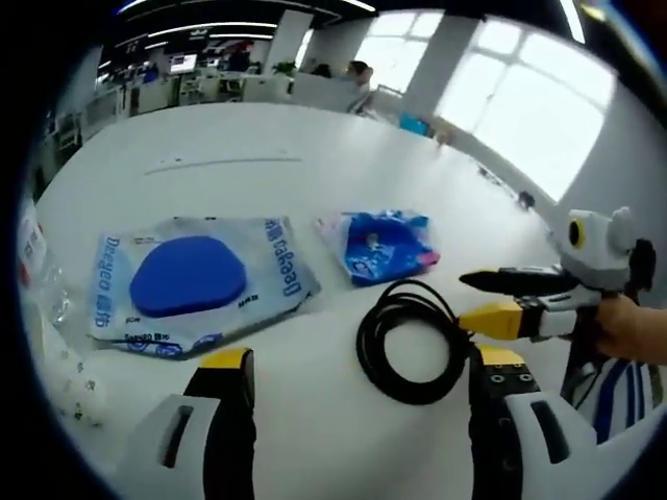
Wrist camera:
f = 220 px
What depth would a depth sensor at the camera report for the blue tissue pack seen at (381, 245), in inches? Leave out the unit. 9.9
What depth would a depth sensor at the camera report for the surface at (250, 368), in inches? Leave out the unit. 3.7
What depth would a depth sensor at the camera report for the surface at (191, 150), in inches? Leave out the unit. 11.3
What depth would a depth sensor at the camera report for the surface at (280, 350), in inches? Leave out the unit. 5.7
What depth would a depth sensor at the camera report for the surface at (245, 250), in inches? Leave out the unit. 7.2
